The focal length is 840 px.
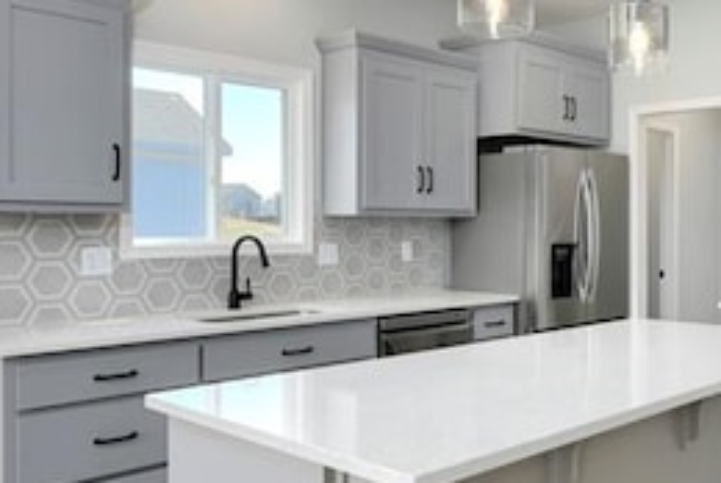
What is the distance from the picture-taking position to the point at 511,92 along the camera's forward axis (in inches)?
183

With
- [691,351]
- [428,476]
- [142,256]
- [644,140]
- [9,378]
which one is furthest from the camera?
[644,140]

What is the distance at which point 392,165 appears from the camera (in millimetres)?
4439

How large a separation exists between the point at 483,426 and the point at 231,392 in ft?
2.12

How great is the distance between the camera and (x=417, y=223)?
4956 millimetres

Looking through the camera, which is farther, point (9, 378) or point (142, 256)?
point (142, 256)

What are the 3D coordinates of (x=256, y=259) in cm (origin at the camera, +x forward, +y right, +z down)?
(433, -47, 9)

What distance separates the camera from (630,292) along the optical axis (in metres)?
4.96

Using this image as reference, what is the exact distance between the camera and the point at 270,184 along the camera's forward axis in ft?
14.7

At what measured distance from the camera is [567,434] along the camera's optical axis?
1520 mm

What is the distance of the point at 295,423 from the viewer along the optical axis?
64.5 inches

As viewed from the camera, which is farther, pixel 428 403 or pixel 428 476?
pixel 428 403

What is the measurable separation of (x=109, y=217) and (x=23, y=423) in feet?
3.54

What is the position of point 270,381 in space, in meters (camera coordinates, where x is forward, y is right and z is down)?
(2.10, -0.20, 0.34)

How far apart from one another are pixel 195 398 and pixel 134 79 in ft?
8.00

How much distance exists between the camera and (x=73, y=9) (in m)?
3.51

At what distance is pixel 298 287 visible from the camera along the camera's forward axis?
4.45 m

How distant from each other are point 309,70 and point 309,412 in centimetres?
303

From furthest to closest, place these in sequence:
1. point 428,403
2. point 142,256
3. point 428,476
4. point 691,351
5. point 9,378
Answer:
1. point 142,256
2. point 9,378
3. point 691,351
4. point 428,403
5. point 428,476

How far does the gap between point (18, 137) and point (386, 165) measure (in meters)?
1.69

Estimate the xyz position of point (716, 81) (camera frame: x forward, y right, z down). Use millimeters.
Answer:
(4562, 2050, -926)

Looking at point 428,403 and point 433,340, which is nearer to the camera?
point 428,403

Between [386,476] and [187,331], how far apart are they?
213 cm
